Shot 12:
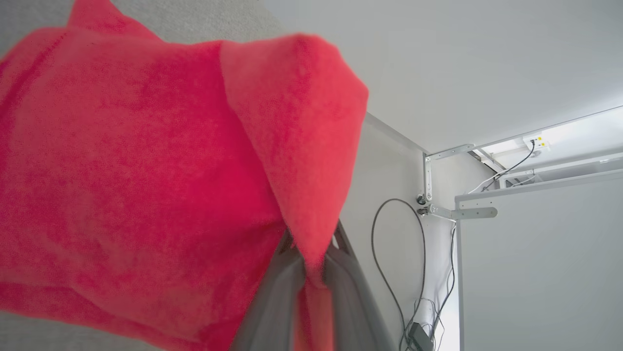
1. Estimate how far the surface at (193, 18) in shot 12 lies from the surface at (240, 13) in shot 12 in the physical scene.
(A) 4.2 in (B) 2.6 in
B
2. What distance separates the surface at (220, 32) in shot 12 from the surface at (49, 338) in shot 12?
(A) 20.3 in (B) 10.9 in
B
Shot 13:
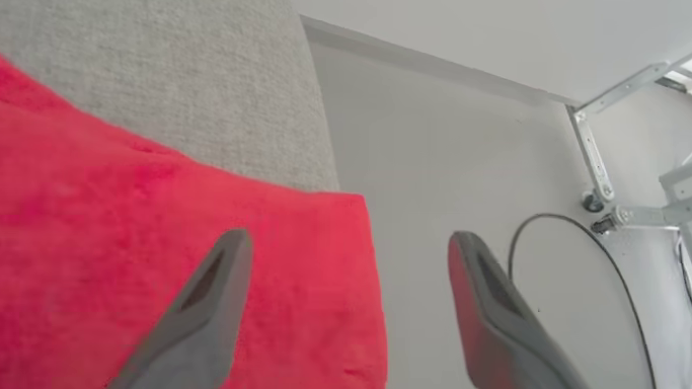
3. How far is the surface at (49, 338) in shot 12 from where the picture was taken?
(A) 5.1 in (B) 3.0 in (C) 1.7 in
A
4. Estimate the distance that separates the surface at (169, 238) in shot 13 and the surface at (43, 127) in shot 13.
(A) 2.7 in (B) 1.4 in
A
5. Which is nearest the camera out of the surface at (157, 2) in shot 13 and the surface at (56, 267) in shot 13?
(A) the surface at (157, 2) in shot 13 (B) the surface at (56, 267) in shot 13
B
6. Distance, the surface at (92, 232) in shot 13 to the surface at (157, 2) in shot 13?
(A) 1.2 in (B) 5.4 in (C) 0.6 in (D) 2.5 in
B
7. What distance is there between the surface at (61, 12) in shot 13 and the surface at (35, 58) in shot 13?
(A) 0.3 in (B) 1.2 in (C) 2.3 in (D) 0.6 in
B
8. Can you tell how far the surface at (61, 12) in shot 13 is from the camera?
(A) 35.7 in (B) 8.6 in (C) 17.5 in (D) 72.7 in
B
